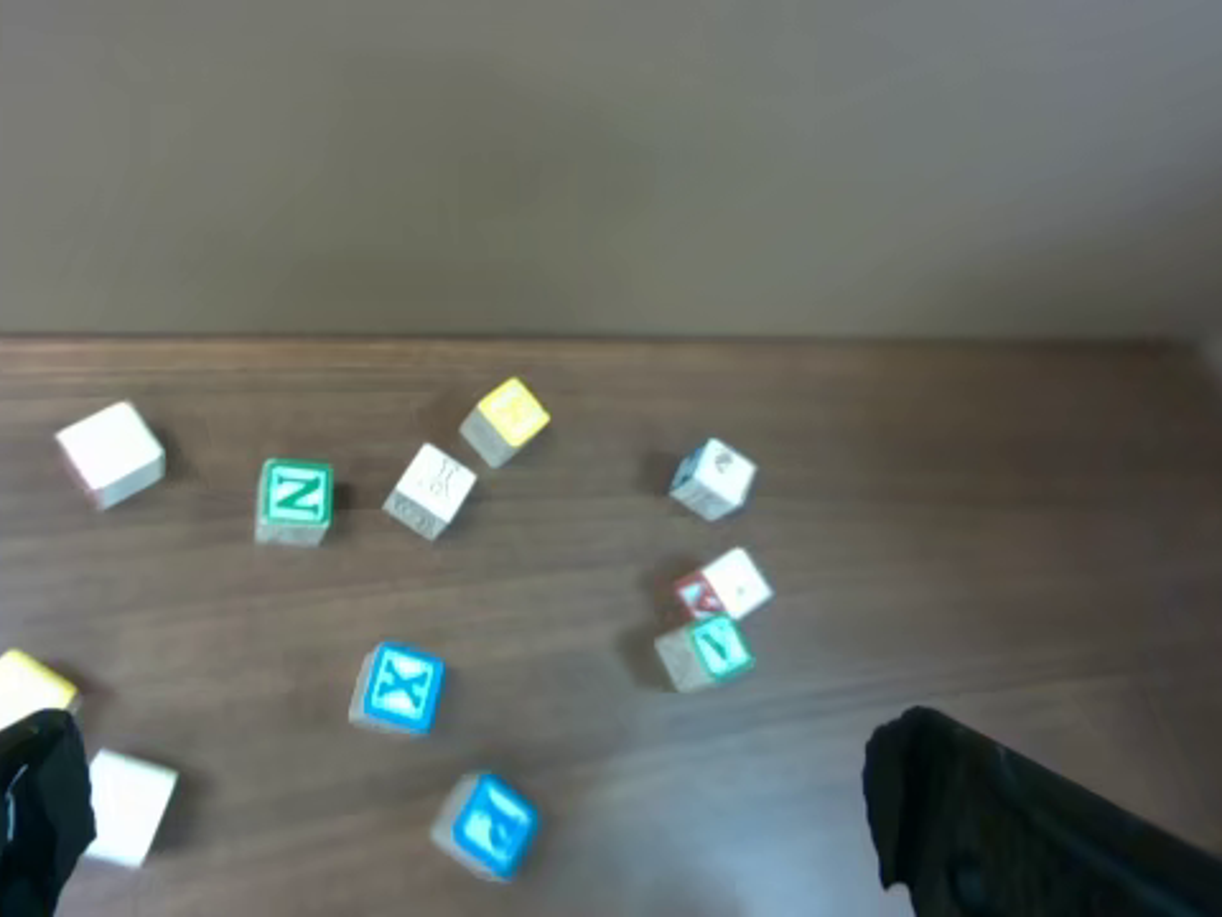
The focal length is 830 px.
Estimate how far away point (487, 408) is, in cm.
41.9
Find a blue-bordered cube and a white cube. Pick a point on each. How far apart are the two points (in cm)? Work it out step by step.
Blue-bordered cube: pixel (403, 673), depth ≈ 35.1 cm
White cube: pixel (110, 444), depth ≈ 34.8 cm
Offset in the image plane ≈ 15.7 cm
Depth offset = 35.1 - 34.8 = 0.3 cm
Total distance = √(offset in the image plane² + depth offset²) = √(15.7² + 0.3²) = 15.7 cm
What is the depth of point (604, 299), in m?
0.462
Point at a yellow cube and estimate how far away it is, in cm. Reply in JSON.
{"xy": [19, 689], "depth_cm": 30.1}
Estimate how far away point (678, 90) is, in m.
0.317
